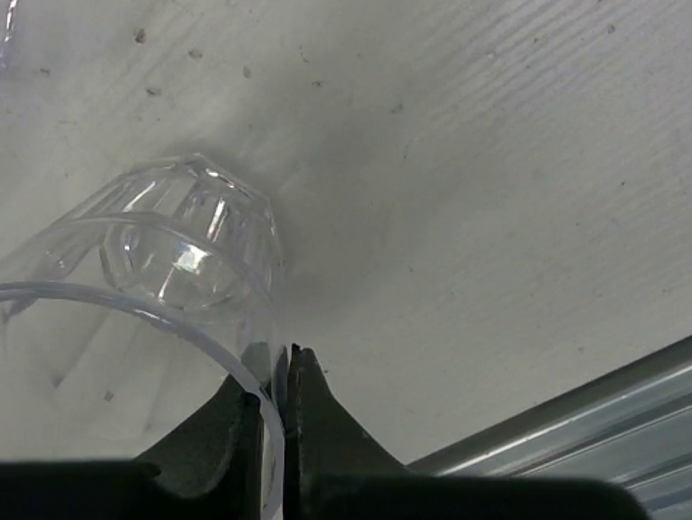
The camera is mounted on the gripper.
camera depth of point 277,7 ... 6.1 inches.
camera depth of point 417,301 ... 7.8 inches.
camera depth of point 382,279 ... 7.7 inches.
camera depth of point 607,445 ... 8.7 inches.
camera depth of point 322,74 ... 6.4 inches.
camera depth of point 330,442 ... 3.2 inches.
